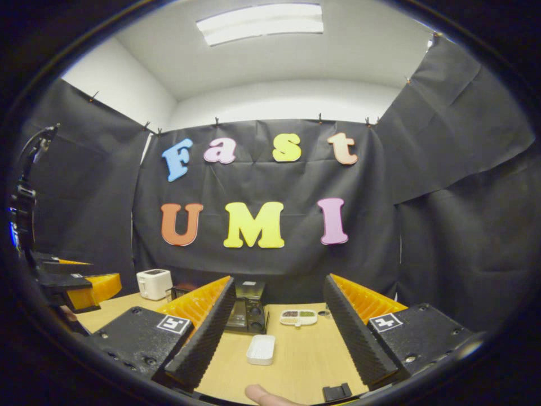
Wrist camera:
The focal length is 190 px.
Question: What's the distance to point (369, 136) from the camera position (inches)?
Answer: It's roughly 43.5in from the lens.

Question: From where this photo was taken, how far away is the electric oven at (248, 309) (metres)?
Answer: I'd say 0.509m.

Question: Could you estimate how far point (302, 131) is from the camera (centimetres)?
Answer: Maybe 119.2cm.

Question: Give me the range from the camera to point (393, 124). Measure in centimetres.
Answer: Somewhere near 88.3cm.

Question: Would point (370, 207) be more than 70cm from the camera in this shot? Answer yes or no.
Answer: yes

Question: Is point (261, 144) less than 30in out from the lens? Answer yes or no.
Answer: no

